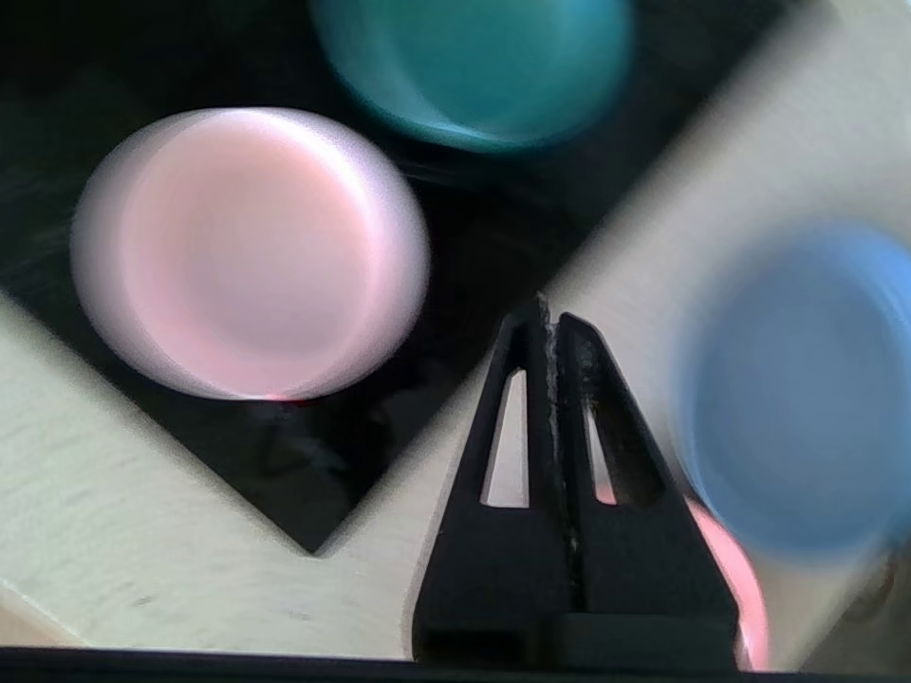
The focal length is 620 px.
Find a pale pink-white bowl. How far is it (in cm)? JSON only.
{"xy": [249, 250], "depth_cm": 30.3}
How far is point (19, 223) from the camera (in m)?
0.286
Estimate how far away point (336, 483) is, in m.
0.327
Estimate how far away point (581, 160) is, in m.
0.349
